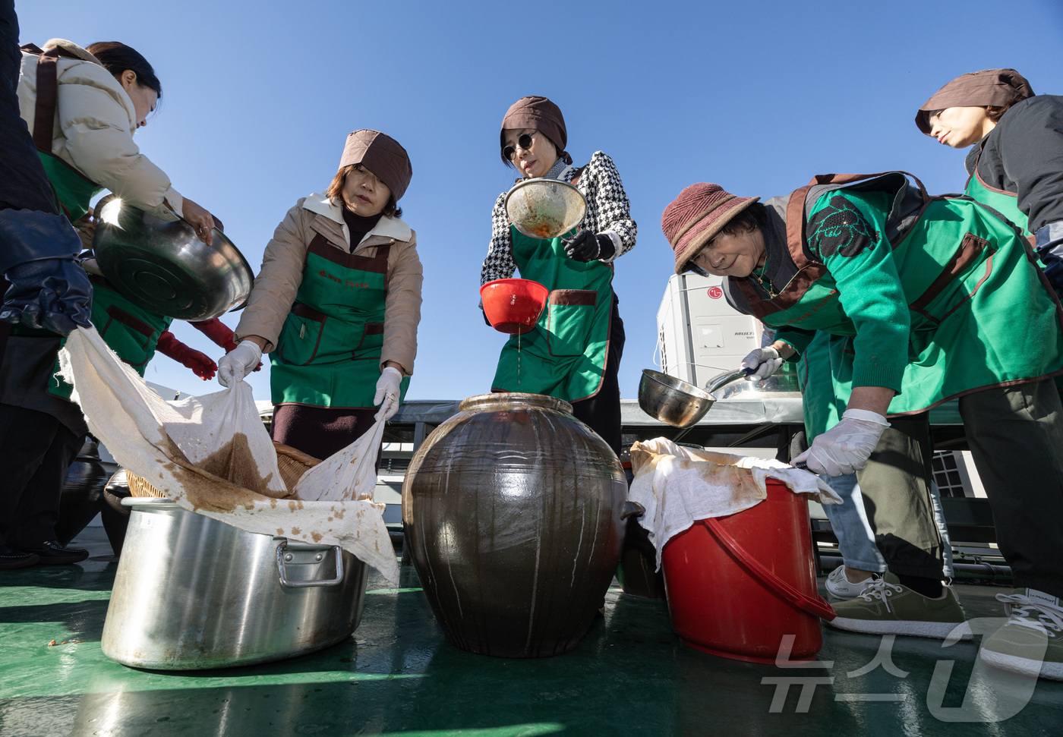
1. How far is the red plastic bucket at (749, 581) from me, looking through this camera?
124 centimeters.
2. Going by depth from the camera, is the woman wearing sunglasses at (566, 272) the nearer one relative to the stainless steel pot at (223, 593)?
No.
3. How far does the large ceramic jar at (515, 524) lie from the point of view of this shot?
114 centimeters.
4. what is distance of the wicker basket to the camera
149 centimeters.
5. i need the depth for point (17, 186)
109 centimeters.
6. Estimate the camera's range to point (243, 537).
110 centimeters.
